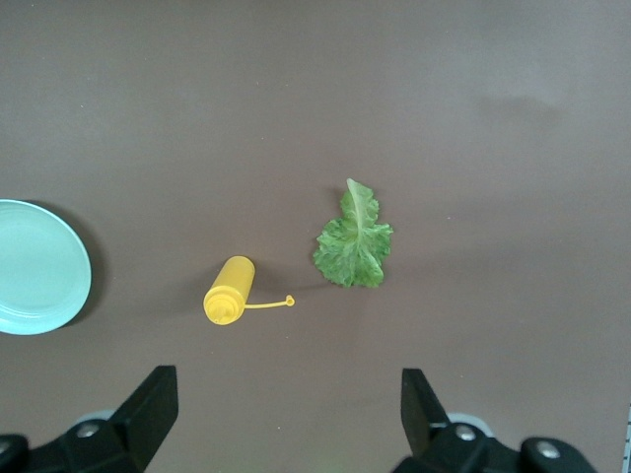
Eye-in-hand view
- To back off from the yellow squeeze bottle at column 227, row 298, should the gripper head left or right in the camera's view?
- Right.
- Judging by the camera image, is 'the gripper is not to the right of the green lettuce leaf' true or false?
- True.
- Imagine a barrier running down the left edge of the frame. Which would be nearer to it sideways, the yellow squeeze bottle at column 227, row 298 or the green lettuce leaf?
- The yellow squeeze bottle.
